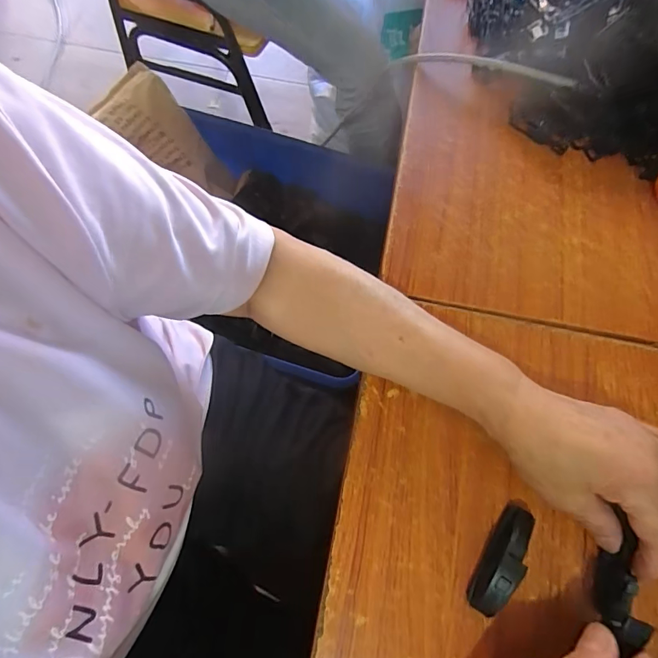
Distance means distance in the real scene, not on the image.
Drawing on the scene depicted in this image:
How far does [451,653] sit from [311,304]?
0.849 ft

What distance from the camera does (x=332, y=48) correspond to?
2.352 ft

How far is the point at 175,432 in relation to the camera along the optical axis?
0.31 m

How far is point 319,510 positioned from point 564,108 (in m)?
0.46

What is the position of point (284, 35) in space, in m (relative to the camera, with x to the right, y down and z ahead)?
(-0.077, -0.506, 0.738)

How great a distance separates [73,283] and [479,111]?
1.326 ft

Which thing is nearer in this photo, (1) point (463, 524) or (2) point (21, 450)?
(2) point (21, 450)

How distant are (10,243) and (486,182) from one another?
0.38 metres

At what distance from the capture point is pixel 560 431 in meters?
0.27

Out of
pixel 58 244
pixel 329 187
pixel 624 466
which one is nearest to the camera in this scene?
pixel 58 244

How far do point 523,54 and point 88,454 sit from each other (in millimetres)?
528

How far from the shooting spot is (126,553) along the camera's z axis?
0.931 ft

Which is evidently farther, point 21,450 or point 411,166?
point 411,166

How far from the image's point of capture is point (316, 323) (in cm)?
31.6

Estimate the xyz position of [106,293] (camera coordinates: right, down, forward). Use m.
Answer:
(-0.119, -0.019, 0.228)

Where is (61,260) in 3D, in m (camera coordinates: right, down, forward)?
(-0.126, -0.032, 0.201)

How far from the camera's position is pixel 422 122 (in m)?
0.43

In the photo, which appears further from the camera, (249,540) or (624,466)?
(249,540)

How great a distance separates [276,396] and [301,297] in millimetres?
164

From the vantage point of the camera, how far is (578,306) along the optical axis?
1.214 feet

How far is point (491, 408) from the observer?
0.29m

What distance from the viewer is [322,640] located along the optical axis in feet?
0.95

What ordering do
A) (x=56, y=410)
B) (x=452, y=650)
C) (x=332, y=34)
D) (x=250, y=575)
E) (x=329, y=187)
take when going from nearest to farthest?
1. (x=56, y=410)
2. (x=452, y=650)
3. (x=250, y=575)
4. (x=332, y=34)
5. (x=329, y=187)
